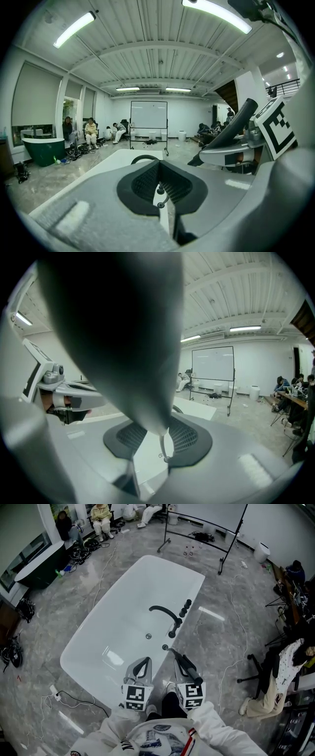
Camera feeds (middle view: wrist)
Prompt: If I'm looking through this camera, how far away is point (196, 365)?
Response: 2.06 m.

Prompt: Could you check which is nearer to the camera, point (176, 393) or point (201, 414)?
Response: Point (201, 414).

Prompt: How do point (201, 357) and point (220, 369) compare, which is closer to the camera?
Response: Point (220, 369).

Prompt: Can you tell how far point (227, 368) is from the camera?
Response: 1.44 m.

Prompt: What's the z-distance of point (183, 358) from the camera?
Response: 4.53 m.

